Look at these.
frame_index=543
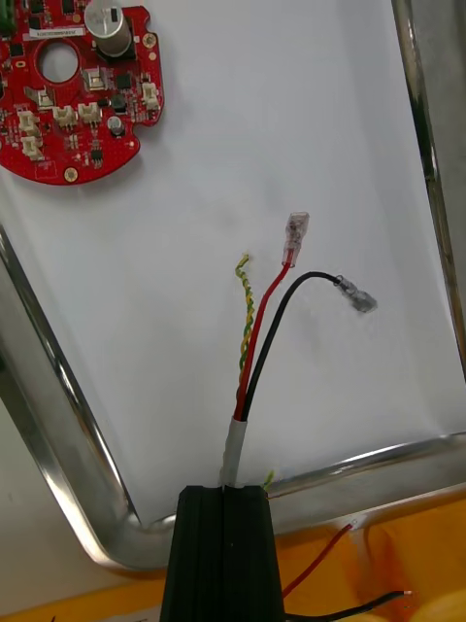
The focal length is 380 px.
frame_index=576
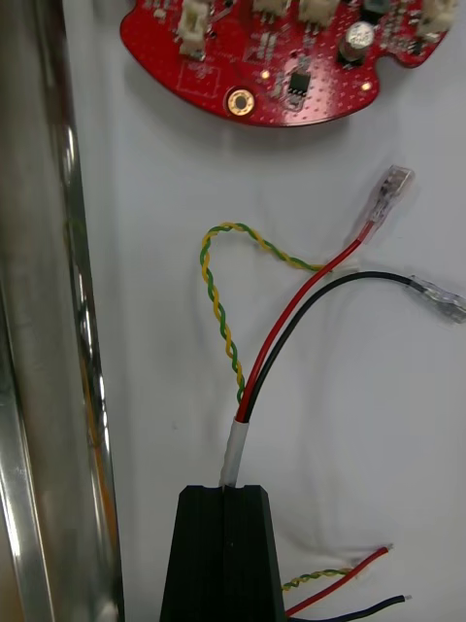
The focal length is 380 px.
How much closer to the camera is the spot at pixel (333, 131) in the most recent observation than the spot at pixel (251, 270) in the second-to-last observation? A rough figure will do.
9 cm
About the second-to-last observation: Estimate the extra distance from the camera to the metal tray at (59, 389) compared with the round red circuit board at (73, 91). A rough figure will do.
4 cm
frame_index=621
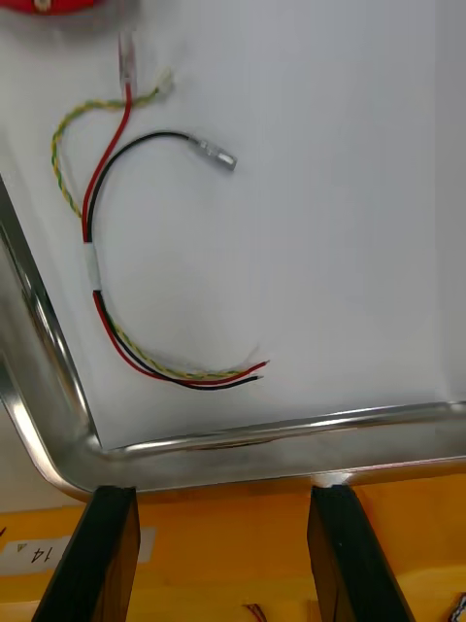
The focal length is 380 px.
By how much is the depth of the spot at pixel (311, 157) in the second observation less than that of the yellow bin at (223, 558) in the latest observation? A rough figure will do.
7 cm
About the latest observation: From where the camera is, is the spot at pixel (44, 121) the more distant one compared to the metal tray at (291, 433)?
no
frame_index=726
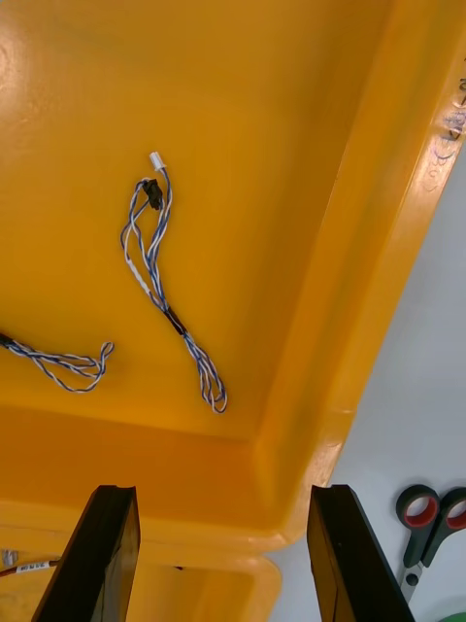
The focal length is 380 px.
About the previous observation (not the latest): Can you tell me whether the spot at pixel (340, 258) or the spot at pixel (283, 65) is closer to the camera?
the spot at pixel (283, 65)
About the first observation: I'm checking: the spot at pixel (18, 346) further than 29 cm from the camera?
no
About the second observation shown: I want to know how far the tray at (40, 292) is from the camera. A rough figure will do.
11 cm
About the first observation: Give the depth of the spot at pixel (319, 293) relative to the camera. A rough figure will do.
21 cm
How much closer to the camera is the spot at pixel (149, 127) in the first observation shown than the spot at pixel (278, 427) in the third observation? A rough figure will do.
3 cm
